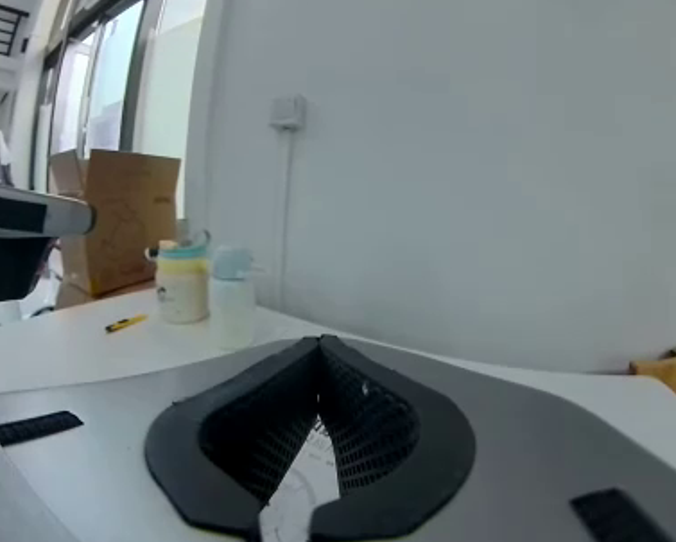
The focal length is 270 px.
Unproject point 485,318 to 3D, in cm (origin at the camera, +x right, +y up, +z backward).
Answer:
(32.5, -11.5, -58.3)

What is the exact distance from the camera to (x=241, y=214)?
2.387 ft

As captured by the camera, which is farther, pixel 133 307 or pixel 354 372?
pixel 133 307

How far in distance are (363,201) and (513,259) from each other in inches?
13.95

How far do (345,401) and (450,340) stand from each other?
59.2 cm

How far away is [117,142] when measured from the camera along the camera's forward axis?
50.82 inches

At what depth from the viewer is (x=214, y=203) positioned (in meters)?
0.751

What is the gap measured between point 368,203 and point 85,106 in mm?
2424

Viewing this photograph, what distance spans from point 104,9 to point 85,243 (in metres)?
2.314

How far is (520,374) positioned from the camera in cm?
43.7

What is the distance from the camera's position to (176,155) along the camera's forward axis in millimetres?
1183

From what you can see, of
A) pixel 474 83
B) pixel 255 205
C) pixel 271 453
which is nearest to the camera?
pixel 271 453

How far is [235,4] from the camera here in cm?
55.5

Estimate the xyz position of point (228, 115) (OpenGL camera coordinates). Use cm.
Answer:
(-32.0, 44.2, -66.2)

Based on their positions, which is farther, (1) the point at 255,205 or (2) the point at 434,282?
(1) the point at 255,205

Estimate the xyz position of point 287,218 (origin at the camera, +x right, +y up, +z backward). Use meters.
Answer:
(-0.130, 0.135, -0.683)

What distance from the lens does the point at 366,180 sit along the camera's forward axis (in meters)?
0.593

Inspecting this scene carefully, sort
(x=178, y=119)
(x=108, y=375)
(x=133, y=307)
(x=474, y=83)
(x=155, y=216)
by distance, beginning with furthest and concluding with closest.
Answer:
(x=178, y=119)
(x=155, y=216)
(x=133, y=307)
(x=474, y=83)
(x=108, y=375)

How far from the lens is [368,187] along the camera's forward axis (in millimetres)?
596

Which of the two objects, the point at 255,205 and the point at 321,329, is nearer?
the point at 321,329

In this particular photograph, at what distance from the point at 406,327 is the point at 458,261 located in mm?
196

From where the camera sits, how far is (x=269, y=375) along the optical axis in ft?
0.278

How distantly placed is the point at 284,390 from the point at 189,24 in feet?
5.982
